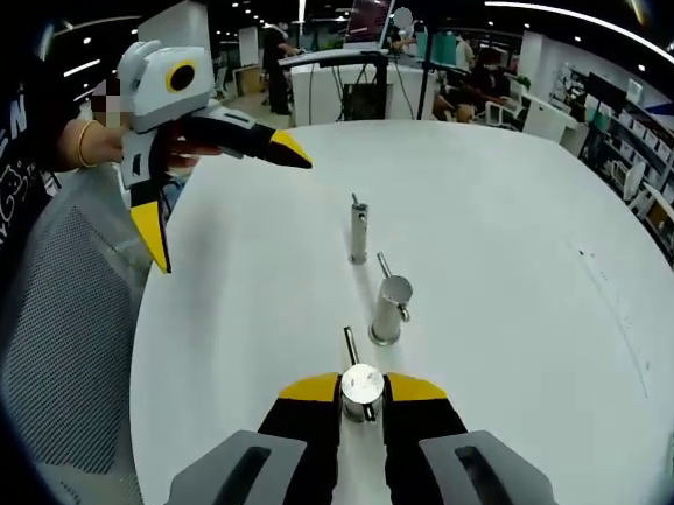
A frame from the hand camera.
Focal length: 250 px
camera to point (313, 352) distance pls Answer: 0.179 m
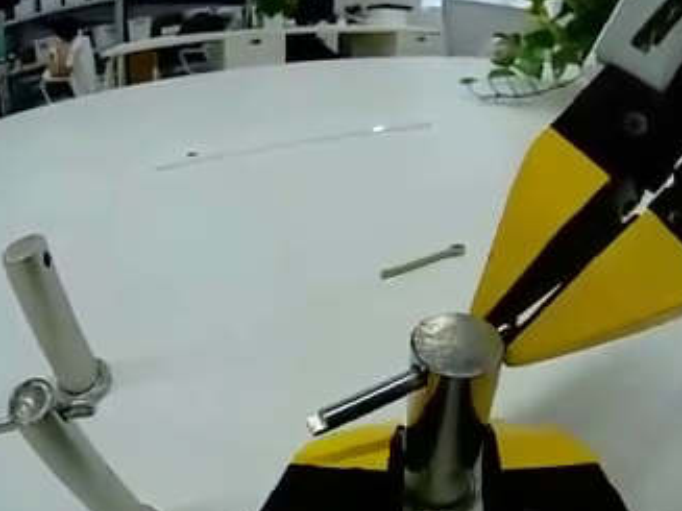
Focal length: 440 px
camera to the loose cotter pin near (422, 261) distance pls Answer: 0.230 m
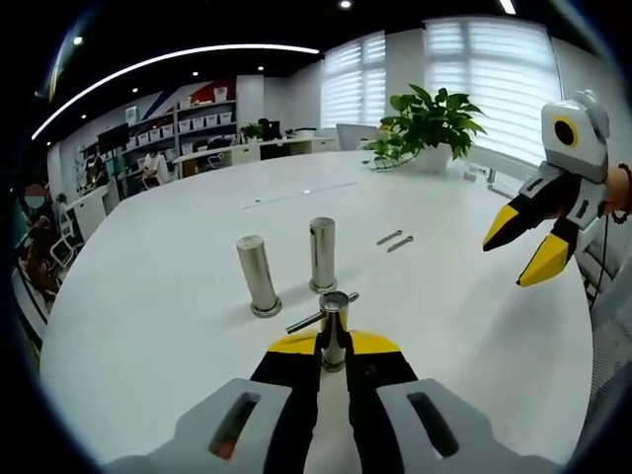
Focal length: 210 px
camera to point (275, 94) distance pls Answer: 4.387 m
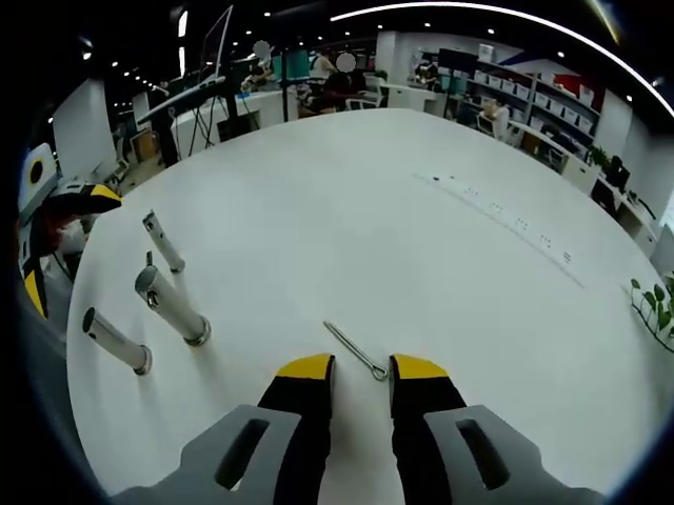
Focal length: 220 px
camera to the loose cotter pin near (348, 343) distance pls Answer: 0.133 m
